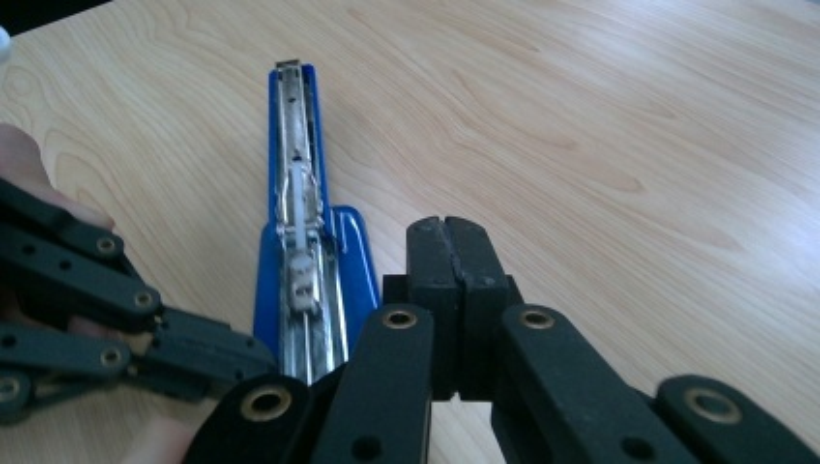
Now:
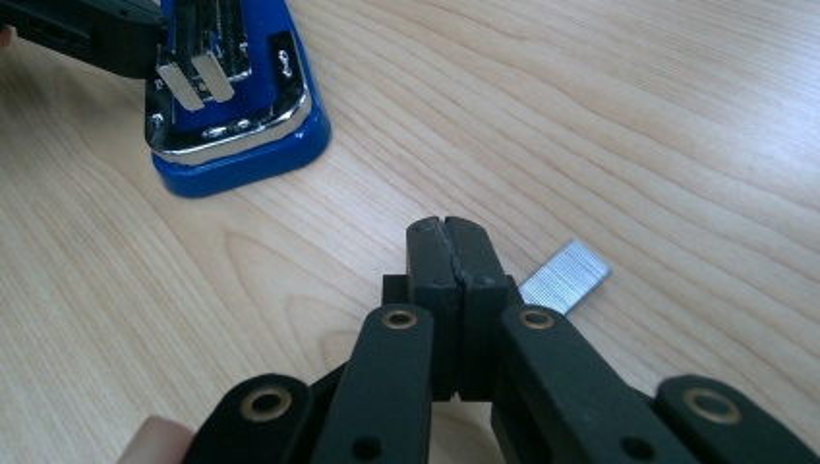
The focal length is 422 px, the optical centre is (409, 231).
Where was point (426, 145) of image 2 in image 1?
out of view
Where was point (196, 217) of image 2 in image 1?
out of view
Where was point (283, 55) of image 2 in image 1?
hidden
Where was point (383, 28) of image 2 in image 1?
hidden
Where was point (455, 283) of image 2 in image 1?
on the gripper
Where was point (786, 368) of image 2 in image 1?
out of view
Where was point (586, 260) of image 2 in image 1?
out of view
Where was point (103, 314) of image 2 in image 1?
out of view
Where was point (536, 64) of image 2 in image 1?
hidden
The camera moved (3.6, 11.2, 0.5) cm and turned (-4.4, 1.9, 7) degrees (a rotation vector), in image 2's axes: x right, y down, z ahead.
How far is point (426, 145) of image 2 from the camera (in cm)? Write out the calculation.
Match in image 1: out of view, so can't triangulate
Depth by eye ≈ 14.0 cm
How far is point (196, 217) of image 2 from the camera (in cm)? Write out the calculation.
Match in image 1: out of view, so can't triangulate
Depth by eye ≈ 13.3 cm
